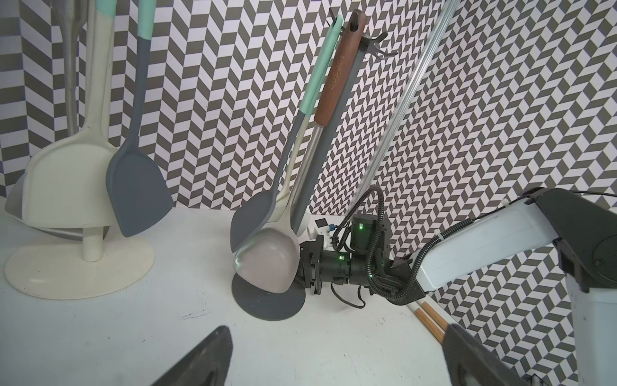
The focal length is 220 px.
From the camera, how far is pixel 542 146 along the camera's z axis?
54.4 centimetres

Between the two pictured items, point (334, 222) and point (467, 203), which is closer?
point (467, 203)

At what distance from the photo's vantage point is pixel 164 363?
0.842ft

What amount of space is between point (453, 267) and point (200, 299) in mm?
396

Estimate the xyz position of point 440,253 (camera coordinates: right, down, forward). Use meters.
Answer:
(0.178, 0.069, 0.334)

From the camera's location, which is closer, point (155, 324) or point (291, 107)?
point (155, 324)

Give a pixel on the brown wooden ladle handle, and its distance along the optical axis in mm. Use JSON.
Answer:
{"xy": [337, 73], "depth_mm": 298}

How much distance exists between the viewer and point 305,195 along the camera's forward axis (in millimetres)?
363

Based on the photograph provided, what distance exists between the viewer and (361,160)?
2.782ft

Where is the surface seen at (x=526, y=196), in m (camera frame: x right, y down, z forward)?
(0.266, -0.013, 0.284)

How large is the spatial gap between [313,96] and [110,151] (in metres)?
0.248

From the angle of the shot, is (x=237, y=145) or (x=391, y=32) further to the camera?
(x=391, y=32)

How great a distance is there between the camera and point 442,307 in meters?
0.688

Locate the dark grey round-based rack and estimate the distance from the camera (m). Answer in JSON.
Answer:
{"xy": [266, 300], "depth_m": 0.392}

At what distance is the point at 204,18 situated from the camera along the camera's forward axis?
0.396m

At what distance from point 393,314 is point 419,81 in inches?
29.14

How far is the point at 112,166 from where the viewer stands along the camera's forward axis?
9.53 inches

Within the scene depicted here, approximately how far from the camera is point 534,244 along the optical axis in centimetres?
28.1

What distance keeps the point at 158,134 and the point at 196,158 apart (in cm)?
7.9
